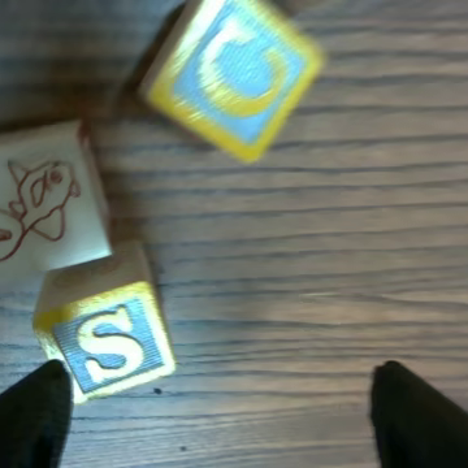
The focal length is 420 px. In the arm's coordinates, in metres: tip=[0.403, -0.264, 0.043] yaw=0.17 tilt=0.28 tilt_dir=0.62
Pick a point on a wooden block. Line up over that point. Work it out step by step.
Wooden block: at (99, 319)
Going straight down, the gripper lands at: (177, 289)
Offset right in the image ≈ -0.025 m
Offset up in the image ≈ 0.009 m (measured in the arm's xy plane; from this camera angle, the point appears below the landing spot)
Image right, in the arm's axes = (cos(yaw), sin(yaw)) = (cos(0.17), sin(0.17)) = (0.986, 0.169)
Image up, in the arm's axes = (-sin(yaw), cos(yaw)) = (-0.169, 0.986)
Move = offset right × image right + offset up × image up = -0.025 × (0.986, 0.169) + 0.009 × (-0.169, 0.986) = (-0.026, 0.005) m
New position = tip + move = (0.403, -0.264) + (-0.026, 0.005) = (0.377, -0.259) m
Distance to move = √((-0.026)² + 0.005²) = 0.026 m
Already lined up (within 0.02 m)? 0.026 ≥ 0.02, so no
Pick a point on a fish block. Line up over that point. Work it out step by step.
Fish block: at (17, 182)
Going straight down, the gripper lands at: (177, 289)
Offset right in the image ≈ -0.038 m
Offset up in the image ≈ 0.044 m
Image right, in the arm's axes = (cos(yaw), sin(yaw)) = (cos(0.17), sin(0.17)) = (0.986, 0.169)
Image up, in the arm's axes = (-sin(yaw), cos(yaw)) = (-0.169, 0.986)
Move = offset right × image right + offset up × image up = -0.038 × (0.986, 0.169) + 0.044 × (-0.169, 0.986) = (-0.045, 0.037) m
New position = tip + move = (0.403, -0.264) + (-0.045, 0.037) = (0.358, -0.227) m
Distance to move = √((-0.045)² + 0.037²) = 0.058 m
Already lined up (within 0.02 m)? 0.058 ≥ 0.02, so no
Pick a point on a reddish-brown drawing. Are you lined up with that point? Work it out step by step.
Reddish-brown drawing: at (47, 182)
Going straight down, the gripper lands at: (177, 289)
Offset right in the image ≈ -0.032 m
Offset up in the image ≈ 0.044 m
Image right, in the arm's axes = (cos(yaw), sin(yaw)) = (cos(0.17), sin(0.17)) = (0.986, 0.169)
Image up, in the arm's axes = (-sin(yaw), cos(yaw)) = (-0.169, 0.986)
Move = offset right × image right + offset up × image up = -0.032 × (0.986, 0.169) + 0.044 × (-0.169, 0.986) = (-0.039, 0.038) m
New position = tip + move = (0.403, -0.264) + (-0.039, 0.038) = (0.364, -0.226) m
Distance to move = √((-0.039)² + 0.038²) = 0.054 m
Lined up (within 0.02 m)? 0.054 ≥ 0.02, so no
